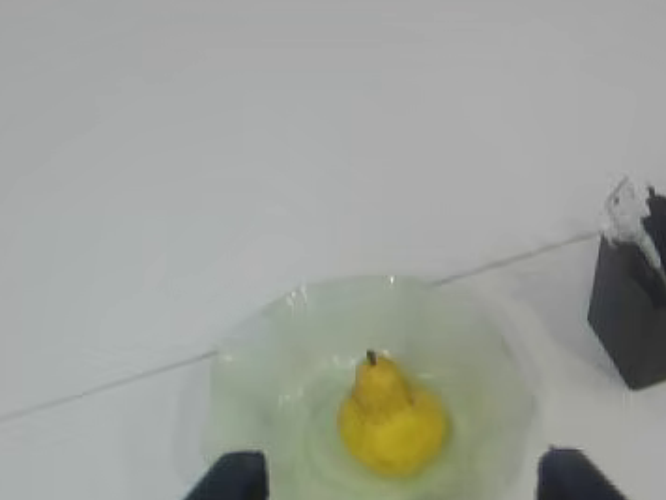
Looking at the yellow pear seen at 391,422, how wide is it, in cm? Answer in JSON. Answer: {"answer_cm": 6.9}
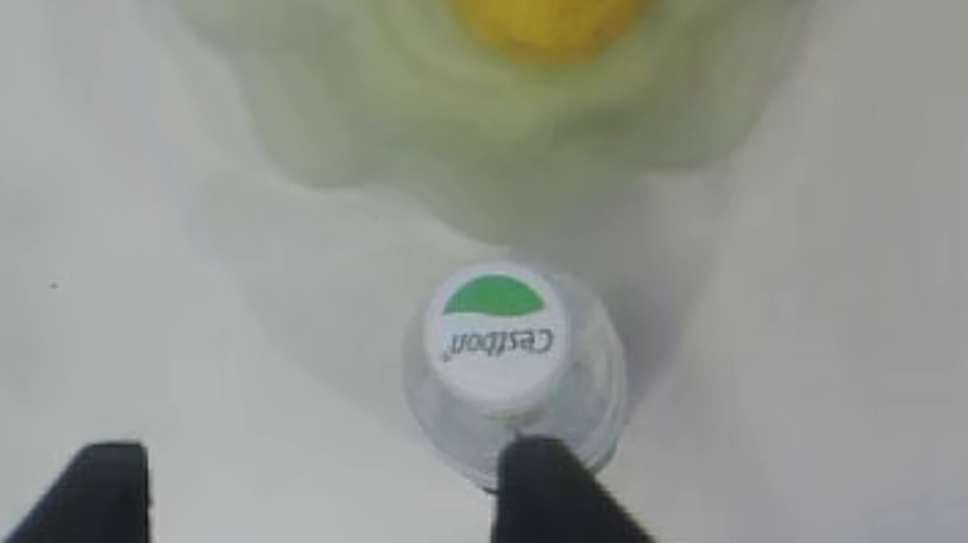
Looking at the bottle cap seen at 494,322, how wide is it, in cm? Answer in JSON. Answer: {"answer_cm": 3.2}
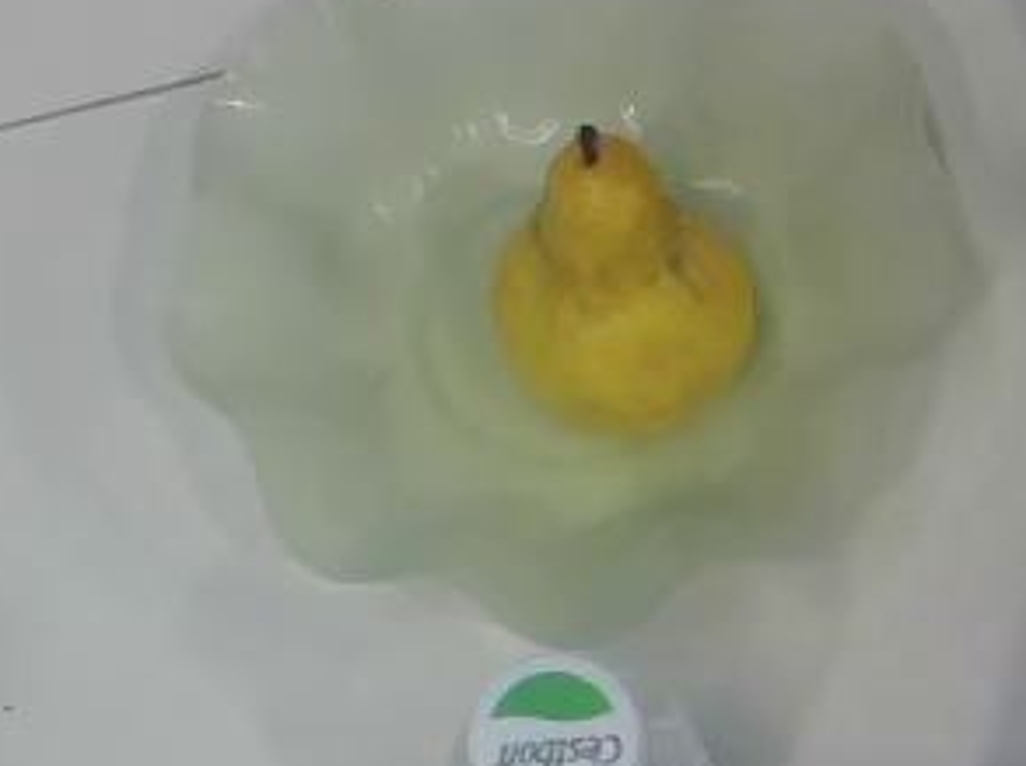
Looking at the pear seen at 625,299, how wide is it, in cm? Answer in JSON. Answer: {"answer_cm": 6.6}
